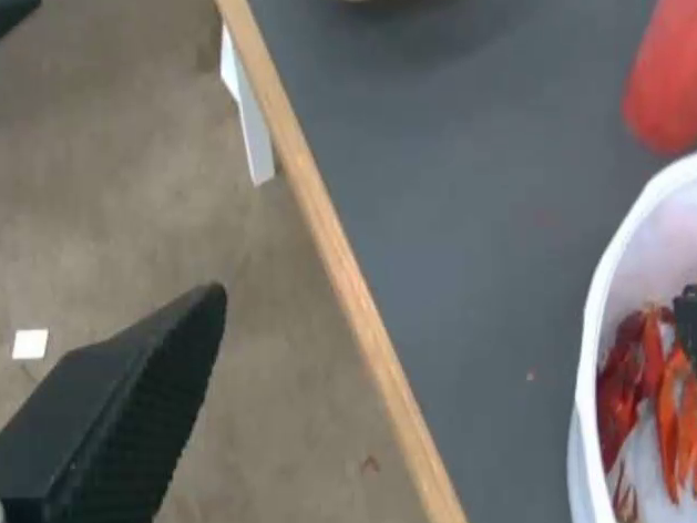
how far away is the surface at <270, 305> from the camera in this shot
It's roughly 46 in from the lens.
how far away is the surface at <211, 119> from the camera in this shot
It's roughly 53 in from the lens.
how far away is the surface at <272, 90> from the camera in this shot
It's roughly 15 in from the lens.
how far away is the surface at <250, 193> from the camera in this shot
It's roughly 50 in from the lens.
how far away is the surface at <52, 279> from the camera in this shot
It's roughly 48 in from the lens.
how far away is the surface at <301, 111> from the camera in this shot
It's roughly 15 in from the lens.
